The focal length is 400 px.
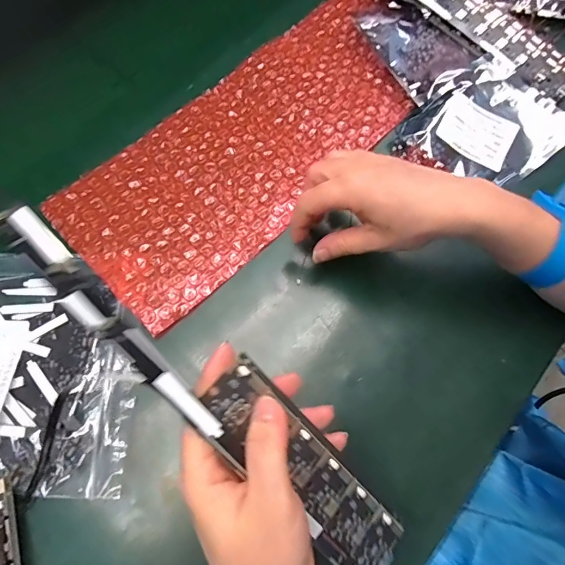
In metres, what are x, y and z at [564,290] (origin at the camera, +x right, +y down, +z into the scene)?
(0.175, 0.005, 0.251)

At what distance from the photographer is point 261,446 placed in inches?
6.55

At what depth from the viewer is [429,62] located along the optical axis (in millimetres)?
350

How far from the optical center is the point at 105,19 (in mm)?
865

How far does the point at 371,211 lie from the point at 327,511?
157mm

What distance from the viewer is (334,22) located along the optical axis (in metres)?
0.382

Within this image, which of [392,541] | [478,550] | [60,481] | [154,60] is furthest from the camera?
[154,60]

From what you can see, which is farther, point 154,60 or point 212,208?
point 154,60

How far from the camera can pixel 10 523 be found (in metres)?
0.223

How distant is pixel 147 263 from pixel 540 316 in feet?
0.904

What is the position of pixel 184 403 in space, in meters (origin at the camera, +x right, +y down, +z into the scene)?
(-0.040, 0.049, 0.162)

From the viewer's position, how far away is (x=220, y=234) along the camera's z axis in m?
0.298

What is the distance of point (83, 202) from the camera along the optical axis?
0.302 m

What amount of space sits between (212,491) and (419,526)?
14.0cm

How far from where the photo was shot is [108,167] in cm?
31.5

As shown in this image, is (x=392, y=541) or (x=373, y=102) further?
(x=373, y=102)

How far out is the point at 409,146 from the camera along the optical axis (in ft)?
1.056

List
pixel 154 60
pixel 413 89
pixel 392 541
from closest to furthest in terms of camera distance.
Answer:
pixel 392 541 → pixel 413 89 → pixel 154 60

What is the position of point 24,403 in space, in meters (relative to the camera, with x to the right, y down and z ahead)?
(-0.159, 0.075, 0.245)

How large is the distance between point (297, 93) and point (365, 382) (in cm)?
24.4

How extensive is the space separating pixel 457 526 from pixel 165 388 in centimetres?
25.1

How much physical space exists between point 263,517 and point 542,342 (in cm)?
22.8

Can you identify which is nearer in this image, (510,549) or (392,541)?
(392,541)
